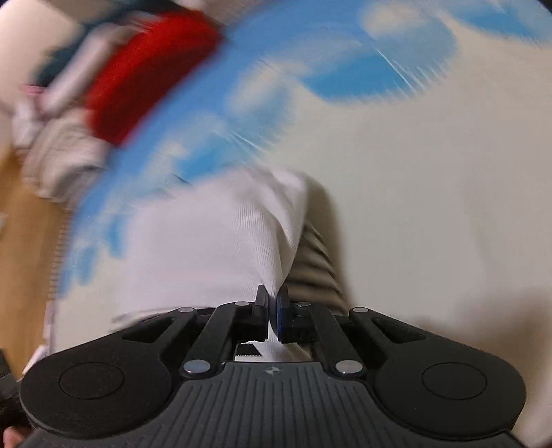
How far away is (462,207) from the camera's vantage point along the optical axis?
0.18 metres

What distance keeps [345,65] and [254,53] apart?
1.146ft

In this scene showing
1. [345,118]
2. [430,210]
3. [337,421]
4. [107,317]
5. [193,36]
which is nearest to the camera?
[337,421]

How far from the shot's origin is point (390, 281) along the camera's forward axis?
200 mm

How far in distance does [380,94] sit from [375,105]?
2.2 centimetres

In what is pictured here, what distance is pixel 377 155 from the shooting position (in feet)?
0.83

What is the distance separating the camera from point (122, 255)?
548mm

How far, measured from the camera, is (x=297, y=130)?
13.64 inches

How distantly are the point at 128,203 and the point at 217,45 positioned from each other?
566 millimetres

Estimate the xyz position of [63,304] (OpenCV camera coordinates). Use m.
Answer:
(-0.897, 0.316, 0.812)

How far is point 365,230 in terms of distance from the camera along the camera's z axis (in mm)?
233

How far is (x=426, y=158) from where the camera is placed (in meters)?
0.22

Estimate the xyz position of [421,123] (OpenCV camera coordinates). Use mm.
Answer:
(165, -118, 234)

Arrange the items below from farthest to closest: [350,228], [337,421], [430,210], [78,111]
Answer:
1. [78,111]
2. [350,228]
3. [430,210]
4. [337,421]

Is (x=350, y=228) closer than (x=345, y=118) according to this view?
Yes

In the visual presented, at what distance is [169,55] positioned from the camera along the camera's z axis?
2.069 feet

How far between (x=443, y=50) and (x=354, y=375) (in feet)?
1.37

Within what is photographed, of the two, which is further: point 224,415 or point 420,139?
point 420,139

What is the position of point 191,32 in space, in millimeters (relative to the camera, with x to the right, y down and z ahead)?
(-256, -629, 614)

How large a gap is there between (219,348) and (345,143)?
27.8cm

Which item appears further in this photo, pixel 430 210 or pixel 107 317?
pixel 107 317

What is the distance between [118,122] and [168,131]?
0.31 metres

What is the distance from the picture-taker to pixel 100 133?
791mm
